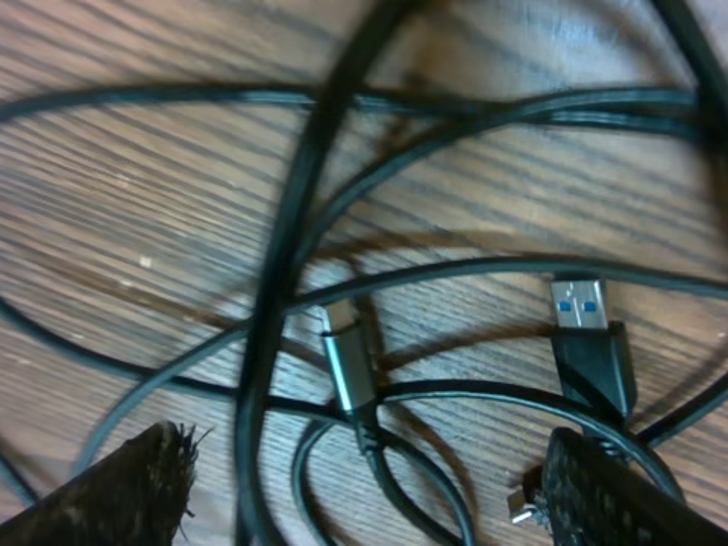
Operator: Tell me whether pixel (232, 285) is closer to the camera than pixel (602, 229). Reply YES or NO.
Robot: NO
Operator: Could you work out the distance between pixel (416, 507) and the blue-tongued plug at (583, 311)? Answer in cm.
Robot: 8.3
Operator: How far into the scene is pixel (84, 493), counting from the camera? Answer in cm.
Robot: 6.6
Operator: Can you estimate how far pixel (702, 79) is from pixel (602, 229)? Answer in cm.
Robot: 3.6
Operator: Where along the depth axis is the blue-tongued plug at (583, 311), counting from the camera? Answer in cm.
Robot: 11.9
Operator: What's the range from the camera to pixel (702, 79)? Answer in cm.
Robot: 9.7
